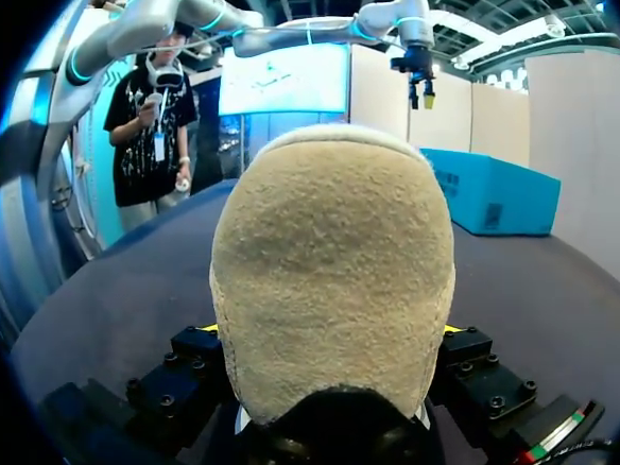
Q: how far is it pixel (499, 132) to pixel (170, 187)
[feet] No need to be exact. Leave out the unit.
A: 9
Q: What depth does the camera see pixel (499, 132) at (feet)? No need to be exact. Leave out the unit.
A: 5
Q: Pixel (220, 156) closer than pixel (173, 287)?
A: no
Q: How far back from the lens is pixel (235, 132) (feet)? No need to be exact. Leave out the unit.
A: 7
